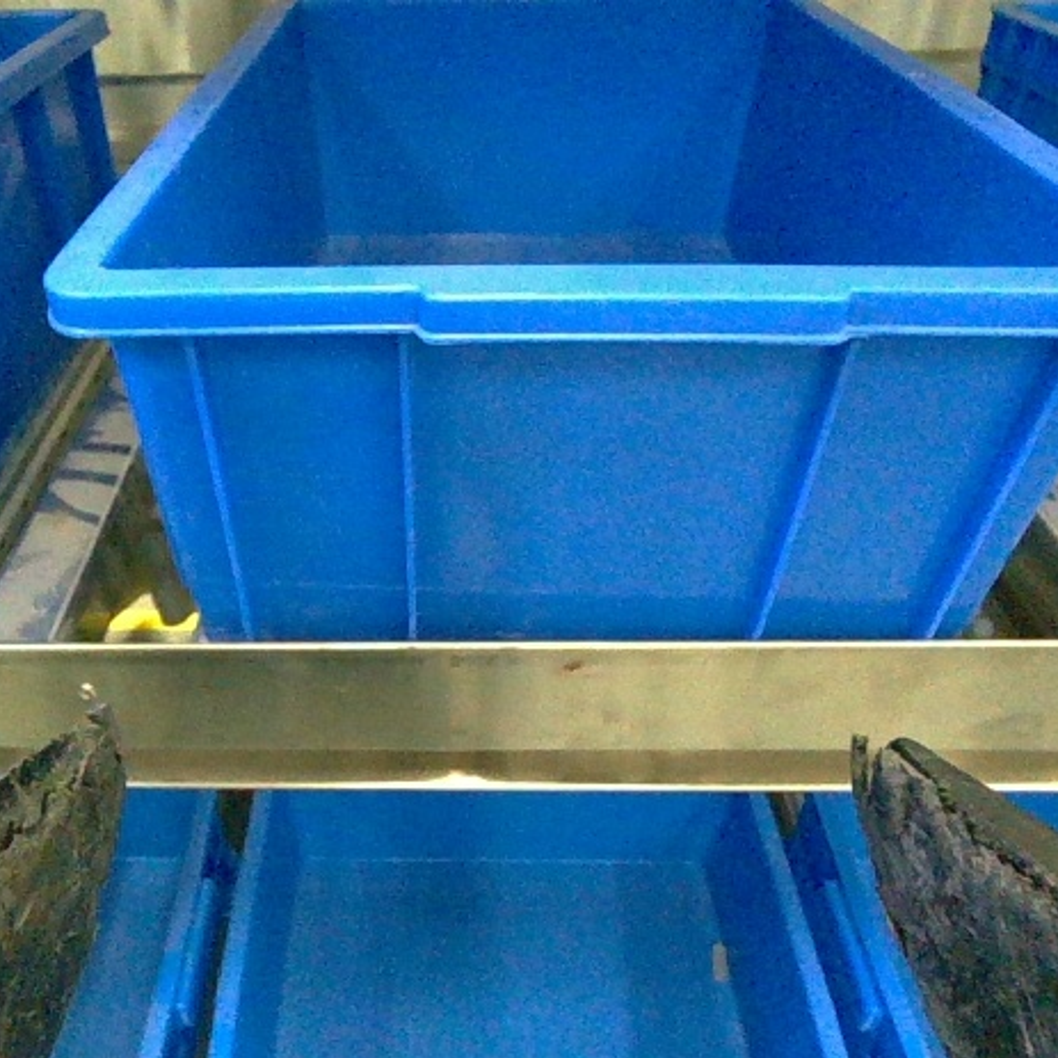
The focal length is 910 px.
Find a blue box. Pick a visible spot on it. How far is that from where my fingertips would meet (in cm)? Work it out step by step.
Where the fingertips would meet: at (484, 764), depth ≈ 10.0 cm
Blue box: at (430, 942), depth ≈ 83.9 cm
Ahead = object depth - fingertip depth = 83.9 - 10.0 = 73.9 cm
Right of the fingertips ≈ 0.9 cm
Down from the fingertips ≈ 33.1 cm
Distance = sqrt(ahead^2 + right^2 + down^2) = sqrt(73.9^2 + 0.9^2 + 33.1^2) = 81.0 cm
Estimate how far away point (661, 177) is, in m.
0.684
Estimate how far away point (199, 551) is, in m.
0.343
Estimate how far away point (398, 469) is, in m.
0.313
